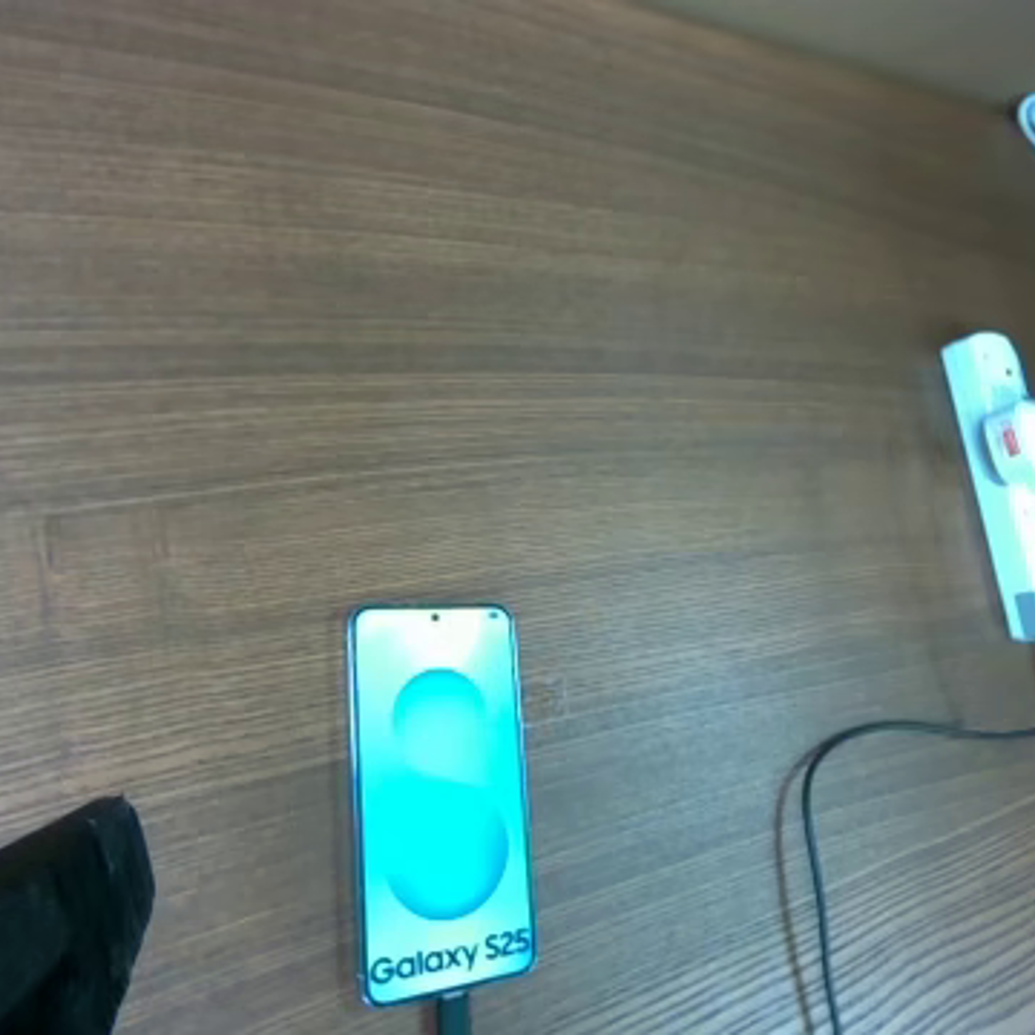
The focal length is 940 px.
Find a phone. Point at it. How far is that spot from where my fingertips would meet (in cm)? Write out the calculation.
Where the fingertips would meet: at (604, 849), depth ~ 9.5 cm
Phone: at (435, 700), depth ~ 36.8 cm
Forward = object depth - fingertip depth = 36.8 - 9.5 = 27.3 cm
Right of the fingertips ~ -6.9 cm
Down from the fingertips ~ 3.7 cm
Distance = sqrt(forward**2 + right**2 + down**2) = sqrt(27.3**2 + (-6.9)**2 + 3.7**2) = 28.4 cm
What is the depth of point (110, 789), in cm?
30.7
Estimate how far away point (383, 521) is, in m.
0.381
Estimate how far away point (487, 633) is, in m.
0.384
